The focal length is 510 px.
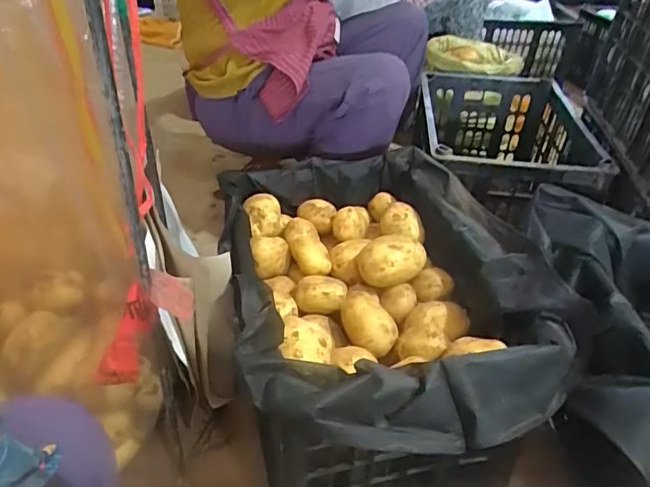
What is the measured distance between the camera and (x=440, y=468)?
659 millimetres

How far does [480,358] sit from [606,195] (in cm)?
57.7

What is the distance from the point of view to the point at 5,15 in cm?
45.6

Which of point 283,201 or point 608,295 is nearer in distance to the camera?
point 608,295

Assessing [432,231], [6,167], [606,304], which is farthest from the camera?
[432,231]

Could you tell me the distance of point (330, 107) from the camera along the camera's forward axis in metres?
0.844

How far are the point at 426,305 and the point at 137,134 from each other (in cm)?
44.8

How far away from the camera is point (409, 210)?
2.683 ft

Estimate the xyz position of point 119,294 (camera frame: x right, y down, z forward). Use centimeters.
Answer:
(-29.9, 7.4, 72.6)

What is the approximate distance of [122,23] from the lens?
425 mm

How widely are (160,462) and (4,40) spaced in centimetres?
54.9

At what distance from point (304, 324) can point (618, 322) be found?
37.7 cm

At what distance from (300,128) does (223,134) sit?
24.6 centimetres

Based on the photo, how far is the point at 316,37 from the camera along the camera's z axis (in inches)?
36.71

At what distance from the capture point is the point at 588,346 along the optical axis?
0.653 metres

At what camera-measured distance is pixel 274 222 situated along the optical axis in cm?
81.3

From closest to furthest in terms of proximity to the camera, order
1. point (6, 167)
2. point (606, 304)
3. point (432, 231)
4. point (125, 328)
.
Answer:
point (125, 328) → point (606, 304) → point (6, 167) → point (432, 231)

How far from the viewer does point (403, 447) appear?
0.494 meters

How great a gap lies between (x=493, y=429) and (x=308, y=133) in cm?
58.5

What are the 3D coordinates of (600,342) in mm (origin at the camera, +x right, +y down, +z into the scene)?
(337, 122, 634)

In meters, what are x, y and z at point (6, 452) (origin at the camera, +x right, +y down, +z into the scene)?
(-0.162, 0.106, 0.251)

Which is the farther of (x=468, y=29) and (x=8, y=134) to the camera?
(x=468, y=29)

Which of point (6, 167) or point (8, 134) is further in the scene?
point (6, 167)
